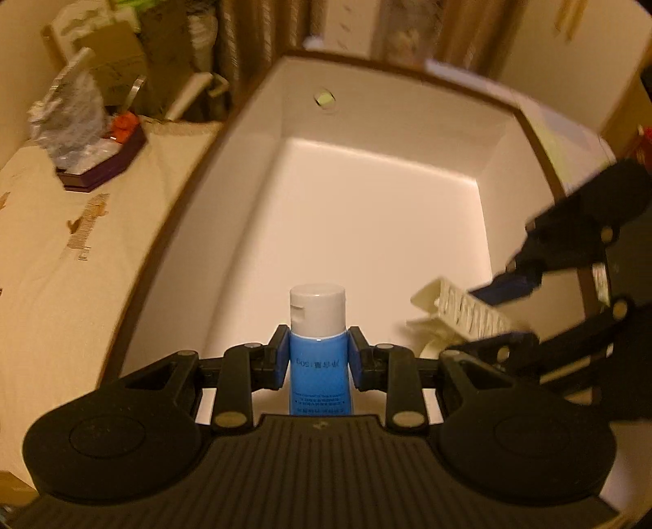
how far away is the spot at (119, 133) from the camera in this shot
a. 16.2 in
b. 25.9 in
b
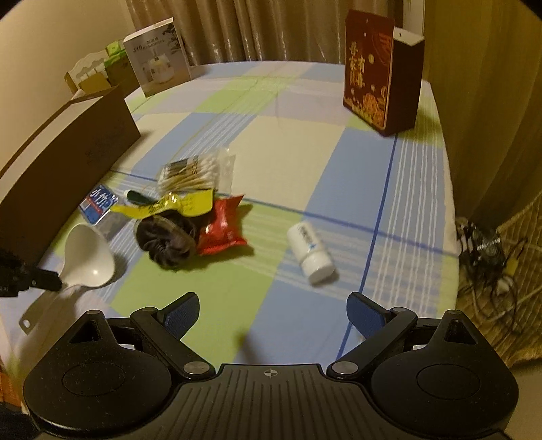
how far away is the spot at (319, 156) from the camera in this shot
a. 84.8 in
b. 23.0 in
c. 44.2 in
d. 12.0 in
d
